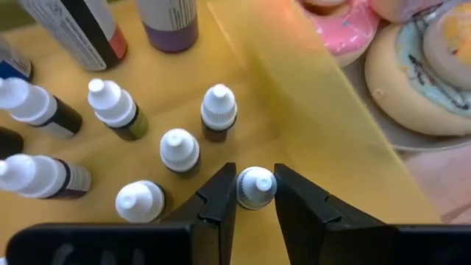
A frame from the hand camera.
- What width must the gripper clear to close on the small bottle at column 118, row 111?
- 0.017 m.
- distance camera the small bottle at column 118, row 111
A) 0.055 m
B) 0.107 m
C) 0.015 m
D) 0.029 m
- B
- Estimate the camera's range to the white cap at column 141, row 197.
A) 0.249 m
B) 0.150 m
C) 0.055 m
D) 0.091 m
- D
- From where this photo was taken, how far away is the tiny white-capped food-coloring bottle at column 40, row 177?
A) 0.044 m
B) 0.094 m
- B
